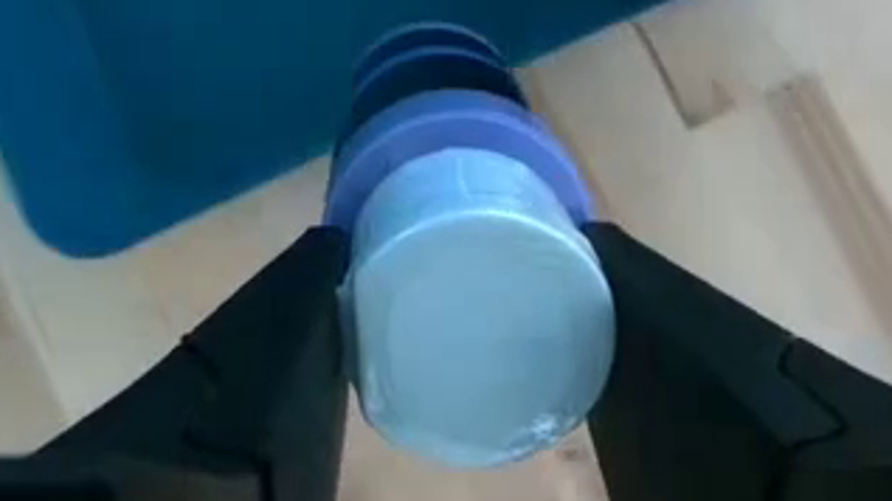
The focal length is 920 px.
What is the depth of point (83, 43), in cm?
30.2
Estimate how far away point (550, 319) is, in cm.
8.7
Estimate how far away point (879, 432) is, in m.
0.060
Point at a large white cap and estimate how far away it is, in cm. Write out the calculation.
Pixel: (482, 311)
Endpoints: (458, 151), (500, 464)
Apparent span = sqrt((500 - 458)^2 + (464 - 151)^2) = 316 px
True span ≈ 3.2 cm
Depth = focal length * true span / apparent span = 920 * 3.2 / 316 = 9.3 cm
